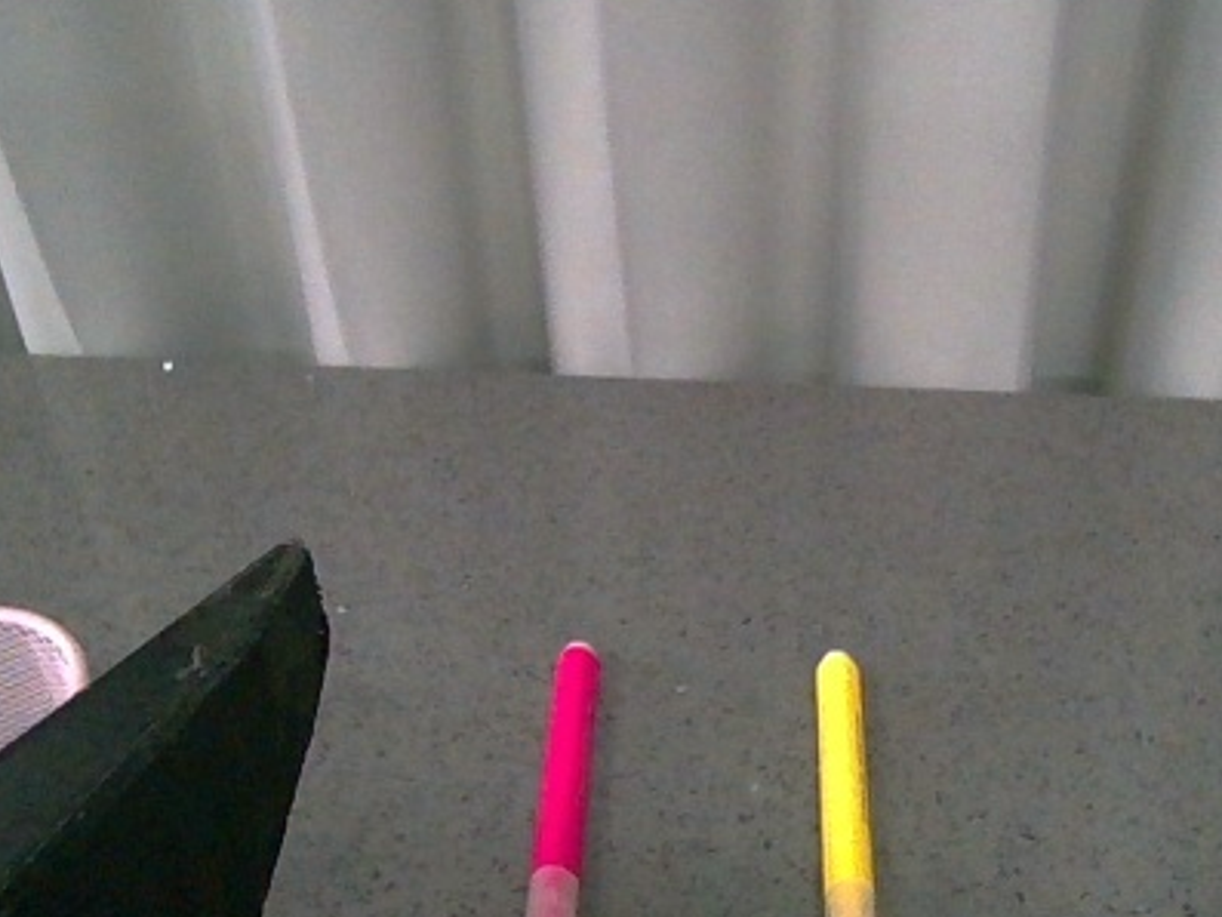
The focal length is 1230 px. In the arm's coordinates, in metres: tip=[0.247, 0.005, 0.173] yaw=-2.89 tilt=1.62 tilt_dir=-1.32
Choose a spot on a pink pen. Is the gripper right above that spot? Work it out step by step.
Pink pen: at (558, 816)
Spot straight below the gripper: below the picture
Gap right in the picture ~ -0.065 m
Gap up in the picture ~ 0.204 m
Picture right, in the arm's axes = (cos(yaw), sin(yaw)) = (cos(-2.89), sin(-2.89)) = (-0.969, -0.249)
Picture up, in the arm's axes = (-sin(yaw), cos(yaw)) = (0.249, -0.969)
Move = gap right * picture right + gap up * picture up = -0.065 * (-0.969, -0.249) + 0.204 * (0.249, -0.969) = (0.114, -0.181) m
Target = tip + move = (0.247, 0.005) + (0.114, -0.181) = (0.361, -0.176) m
Length of the move = sqrt(0.114**2 + (-0.181)**2) = 0.214 m
Lined up (within 0.02 m)? 0.214 >= 0.02, so no
